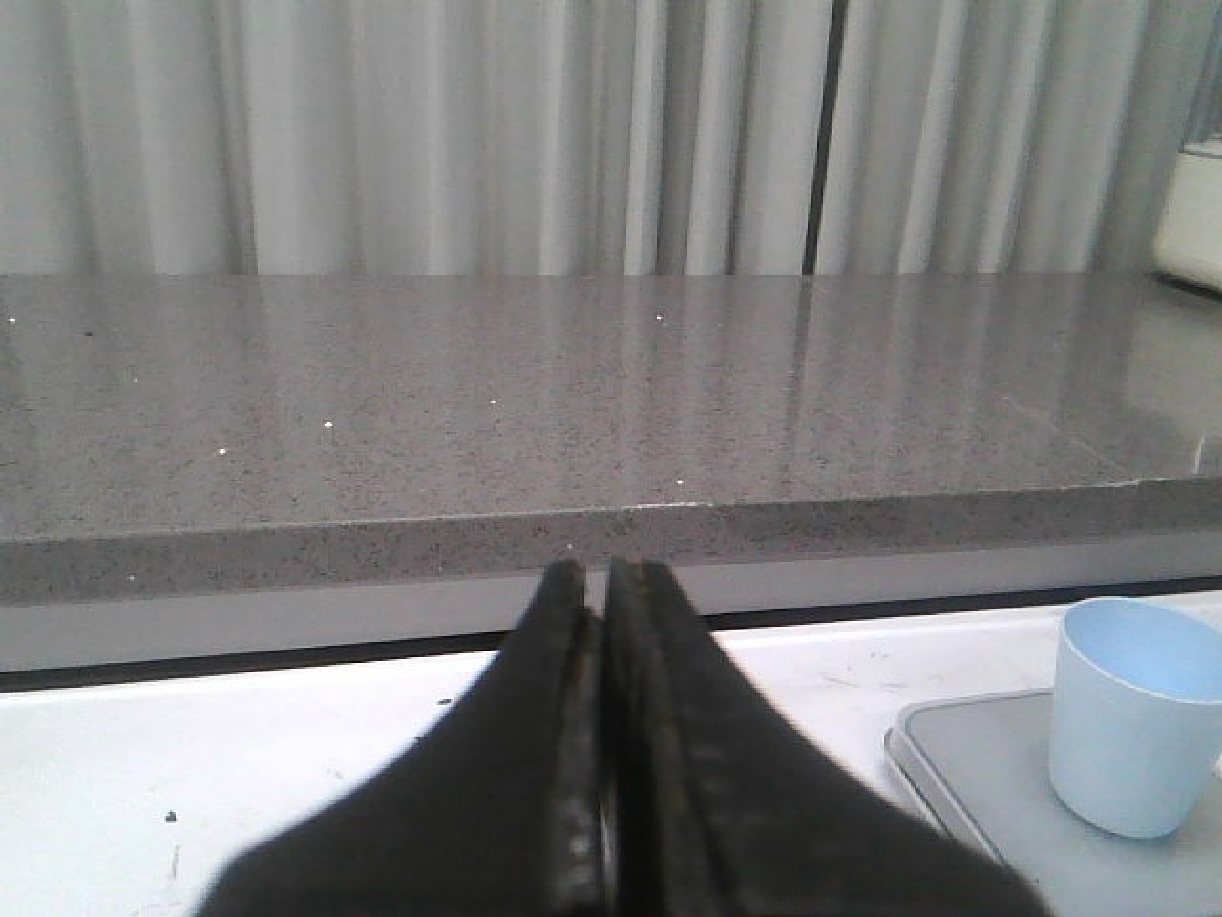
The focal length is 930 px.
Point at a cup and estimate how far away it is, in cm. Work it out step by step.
Pixel: (1140, 715)
Opposite edges: (1128, 837), (1146, 603)
Size in pixels = √((1146 - 1128)² + (837 - 603)²) = 235 px
True size ≈ 10.2 cm
Depth = focal length · true size / size in pixels = 930 · 10.2 / 235 = 40.4 cm
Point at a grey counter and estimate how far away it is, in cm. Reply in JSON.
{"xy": [575, 400], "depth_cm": 73.6}
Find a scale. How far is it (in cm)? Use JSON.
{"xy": [957, 763], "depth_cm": 45.2}
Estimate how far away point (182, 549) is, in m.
0.526
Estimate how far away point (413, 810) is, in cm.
6.5
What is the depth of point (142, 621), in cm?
54.1
